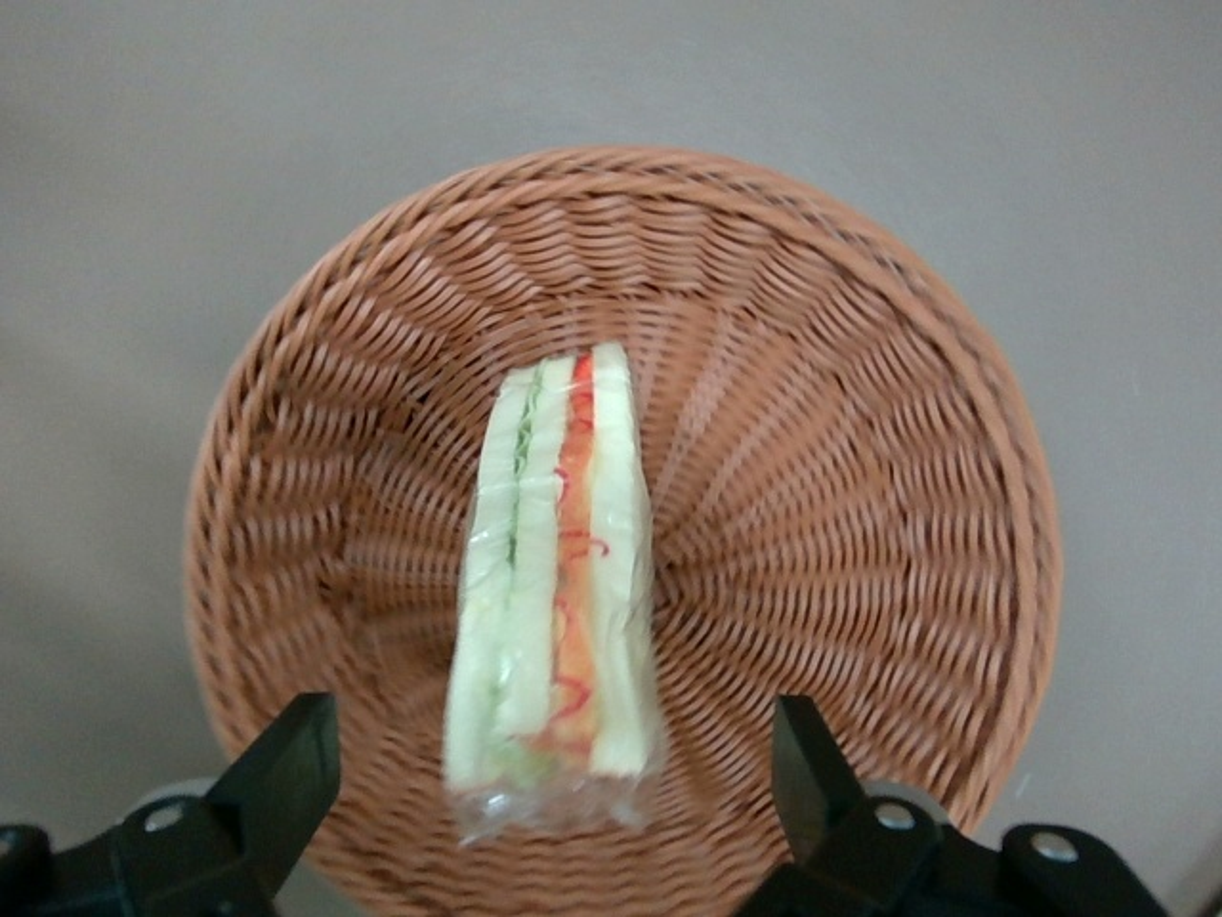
Input: To pick up the sandwich, how wide is it across?
A) 0.08 meters B) 0.13 meters C) 0.05 meters D) 0.19 meters
Output: C
Input: Between the basket and the sandwich, which is nearer the lens?
A) the basket B) the sandwich
Output: B
